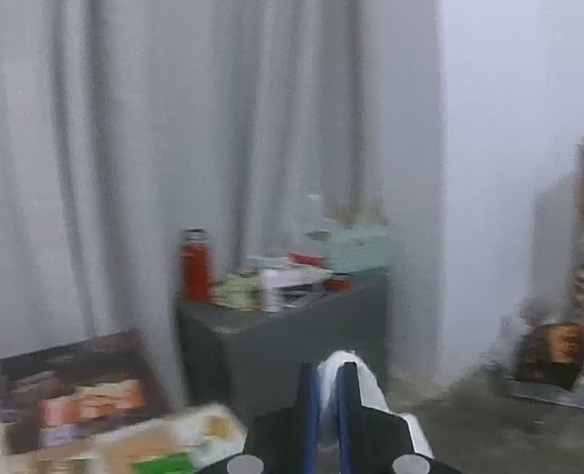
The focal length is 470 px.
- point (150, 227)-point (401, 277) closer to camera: Point (150, 227)
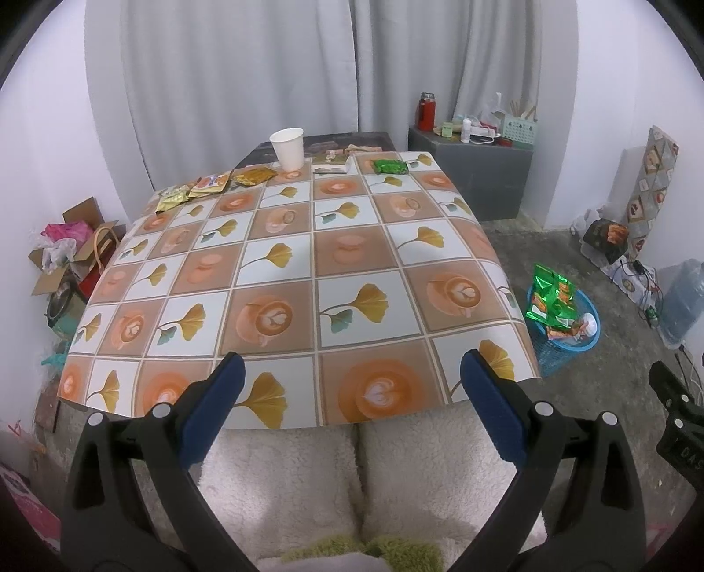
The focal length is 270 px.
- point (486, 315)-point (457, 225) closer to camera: Point (486, 315)
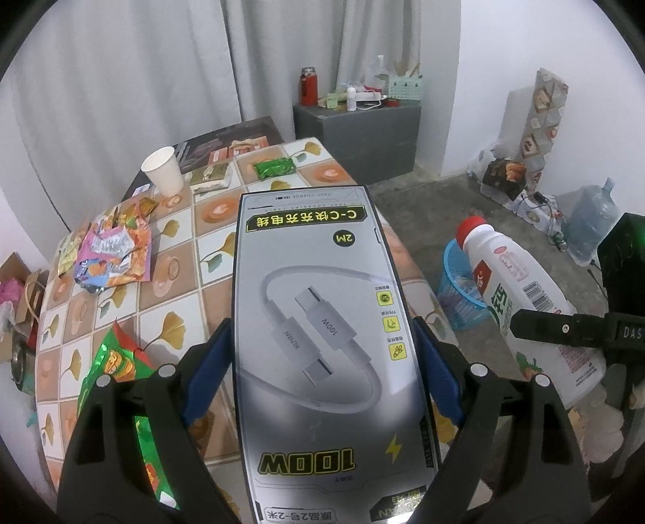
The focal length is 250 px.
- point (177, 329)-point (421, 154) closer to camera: Point (177, 329)
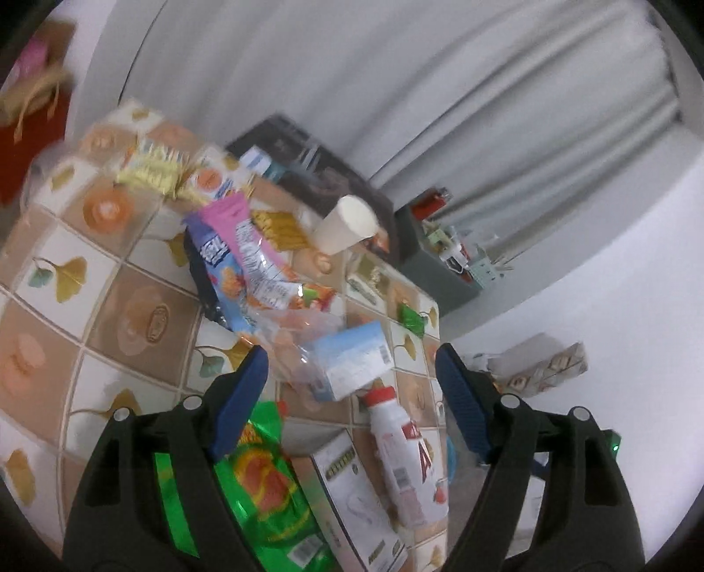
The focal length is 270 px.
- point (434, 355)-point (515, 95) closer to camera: Point (434, 355)
